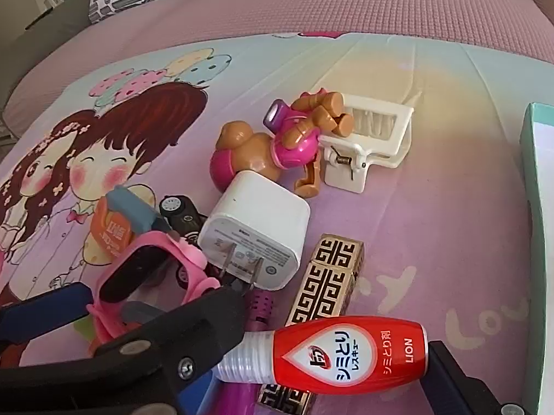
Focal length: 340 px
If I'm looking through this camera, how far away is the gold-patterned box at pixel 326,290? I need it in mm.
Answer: 138 mm
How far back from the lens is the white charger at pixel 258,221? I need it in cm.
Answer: 13.1 cm
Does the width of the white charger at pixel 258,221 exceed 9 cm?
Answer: no
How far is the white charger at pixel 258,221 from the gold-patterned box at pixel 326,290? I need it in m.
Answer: 0.039 m
